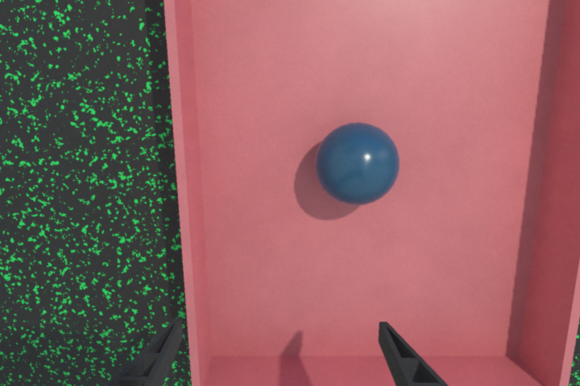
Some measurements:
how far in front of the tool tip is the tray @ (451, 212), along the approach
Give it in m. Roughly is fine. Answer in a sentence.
The fingertips would come level with the tray @ (451, 212) after a forward move of 0.07 meters.
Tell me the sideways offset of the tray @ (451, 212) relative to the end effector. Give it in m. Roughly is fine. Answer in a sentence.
Laterally, the tray @ (451, 212) lies away from the gripper tips by 0.09 meters to the right.
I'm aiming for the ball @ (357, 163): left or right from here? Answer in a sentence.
In the photo, the ball @ (357, 163) is found to the right of the gripper.
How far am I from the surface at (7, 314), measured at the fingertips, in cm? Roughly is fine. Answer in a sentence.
Distance from the claw tips to the surface at (7, 314) is estimated at 17 centimeters.
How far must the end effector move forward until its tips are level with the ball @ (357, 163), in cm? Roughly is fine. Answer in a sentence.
The approach depth from the fingertips to the ball @ (357, 163) is about 3 centimeters.
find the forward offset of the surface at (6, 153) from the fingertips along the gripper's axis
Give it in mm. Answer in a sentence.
The approach depth from the fingertips to the surface at (6, 153) is about 70 millimeters.
